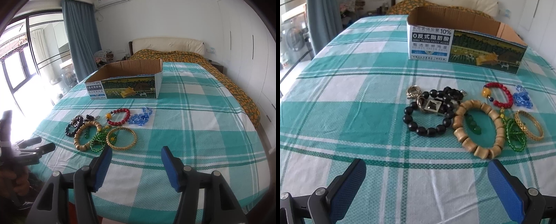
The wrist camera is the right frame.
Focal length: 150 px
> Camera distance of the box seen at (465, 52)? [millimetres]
289
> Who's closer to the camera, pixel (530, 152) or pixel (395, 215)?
pixel (395, 215)
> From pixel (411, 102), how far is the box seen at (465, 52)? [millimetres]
171
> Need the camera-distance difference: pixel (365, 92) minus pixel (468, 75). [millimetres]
-50
